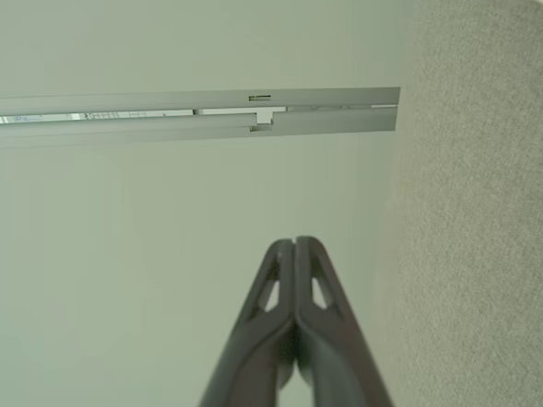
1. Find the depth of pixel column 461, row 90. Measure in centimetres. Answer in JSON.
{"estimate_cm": 26.0}
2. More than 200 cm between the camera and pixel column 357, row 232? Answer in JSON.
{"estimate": false}
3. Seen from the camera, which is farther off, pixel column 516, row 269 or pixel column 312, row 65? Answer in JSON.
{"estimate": "pixel column 312, row 65"}
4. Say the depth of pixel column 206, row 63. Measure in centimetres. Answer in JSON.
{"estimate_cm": 66.3}
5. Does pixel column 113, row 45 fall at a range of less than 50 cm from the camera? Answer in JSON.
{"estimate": false}
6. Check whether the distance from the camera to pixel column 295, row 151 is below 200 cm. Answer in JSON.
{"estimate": true}
